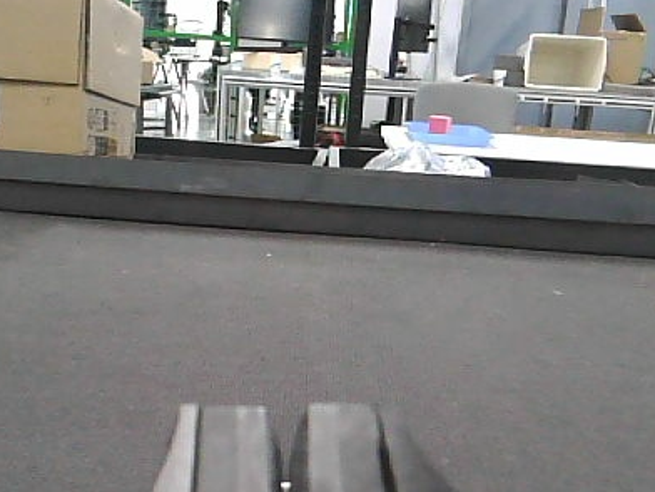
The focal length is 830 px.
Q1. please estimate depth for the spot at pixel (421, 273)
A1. 87.5cm

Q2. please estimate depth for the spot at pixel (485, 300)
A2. 80.3cm

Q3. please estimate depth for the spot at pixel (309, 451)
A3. 10.2cm

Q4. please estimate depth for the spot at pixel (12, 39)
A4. 99.5cm

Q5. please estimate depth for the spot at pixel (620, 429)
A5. 55.4cm

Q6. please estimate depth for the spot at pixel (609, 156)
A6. 224.0cm

